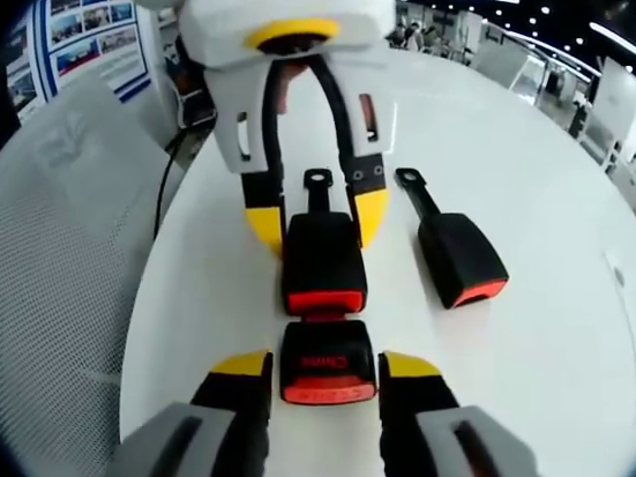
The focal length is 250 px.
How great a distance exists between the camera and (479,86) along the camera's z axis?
0.653 meters

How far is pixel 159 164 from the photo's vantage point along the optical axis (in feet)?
0.768

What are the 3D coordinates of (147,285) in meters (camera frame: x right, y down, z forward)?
(-0.141, 0.038, 0.164)

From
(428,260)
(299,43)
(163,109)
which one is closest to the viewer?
(299,43)

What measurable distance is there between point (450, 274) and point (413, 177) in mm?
127

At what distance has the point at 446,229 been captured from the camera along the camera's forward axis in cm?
16.1

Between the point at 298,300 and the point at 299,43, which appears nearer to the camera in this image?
the point at 299,43

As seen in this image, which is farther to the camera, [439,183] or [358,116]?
[439,183]

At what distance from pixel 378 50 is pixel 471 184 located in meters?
0.210

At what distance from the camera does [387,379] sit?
0.082 metres

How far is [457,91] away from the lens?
20.23 inches

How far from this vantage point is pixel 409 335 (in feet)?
0.458

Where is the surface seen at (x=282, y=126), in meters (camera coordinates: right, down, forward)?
(-0.050, -0.160, 0.320)

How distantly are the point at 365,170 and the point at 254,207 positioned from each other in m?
0.068

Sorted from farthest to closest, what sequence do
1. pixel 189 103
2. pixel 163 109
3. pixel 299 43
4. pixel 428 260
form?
pixel 163 109, pixel 189 103, pixel 428 260, pixel 299 43

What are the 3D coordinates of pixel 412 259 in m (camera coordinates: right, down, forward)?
(0.072, 0.015, 0.176)

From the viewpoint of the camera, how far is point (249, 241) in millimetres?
190

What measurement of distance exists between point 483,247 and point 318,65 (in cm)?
15.5

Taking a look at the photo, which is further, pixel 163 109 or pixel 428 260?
pixel 163 109

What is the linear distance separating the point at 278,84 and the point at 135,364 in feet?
0.667

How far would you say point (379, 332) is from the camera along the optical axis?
14.2cm

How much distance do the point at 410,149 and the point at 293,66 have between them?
0.212 m

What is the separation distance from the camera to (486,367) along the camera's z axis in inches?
4.66
